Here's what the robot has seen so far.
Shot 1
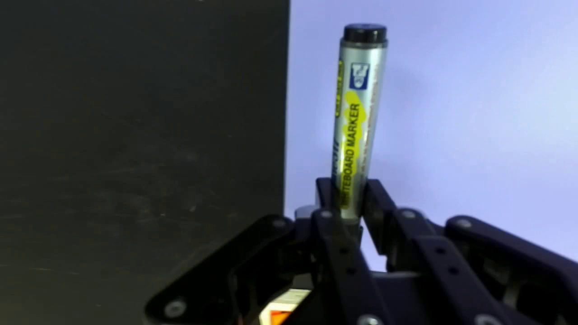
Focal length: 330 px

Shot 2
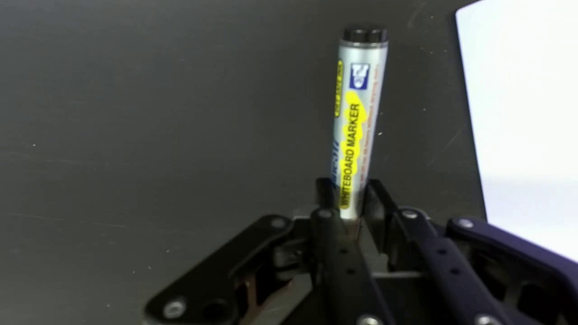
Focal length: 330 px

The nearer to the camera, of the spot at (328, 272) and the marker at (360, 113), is the spot at (328, 272).
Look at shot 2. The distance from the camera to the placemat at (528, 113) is 18.8 cm.
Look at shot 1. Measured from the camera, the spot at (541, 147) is 21.2 cm away.
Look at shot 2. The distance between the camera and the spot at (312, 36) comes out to 17.9 cm.
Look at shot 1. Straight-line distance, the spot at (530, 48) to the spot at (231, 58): 16.9 cm.
